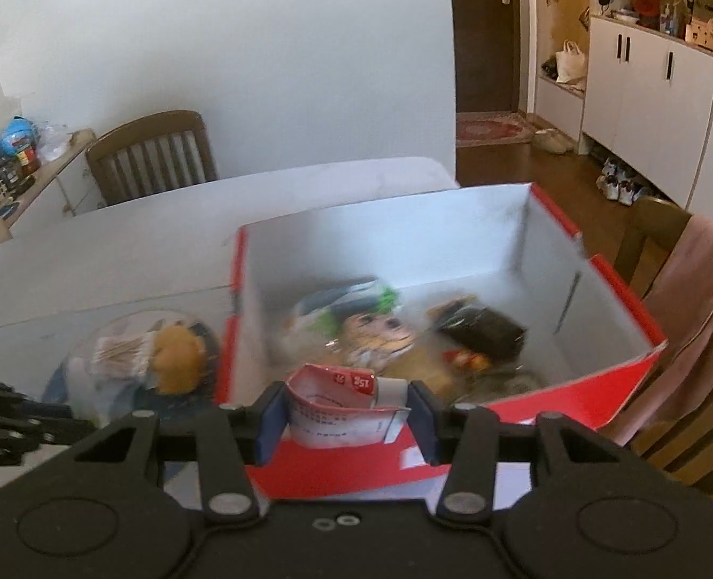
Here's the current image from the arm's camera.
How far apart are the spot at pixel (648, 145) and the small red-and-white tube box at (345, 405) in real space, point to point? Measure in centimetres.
Looks like 213.0 cm.
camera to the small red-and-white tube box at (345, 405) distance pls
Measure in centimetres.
The camera is 13.0 cm from the small red-and-white tube box at (345, 405).
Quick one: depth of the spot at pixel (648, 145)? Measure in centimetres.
That's 148.9 cm.
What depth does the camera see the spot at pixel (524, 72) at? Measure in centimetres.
238.0 cm or so.
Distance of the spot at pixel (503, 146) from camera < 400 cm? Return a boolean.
True
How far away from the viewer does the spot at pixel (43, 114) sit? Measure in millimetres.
Looks like 962 mm.
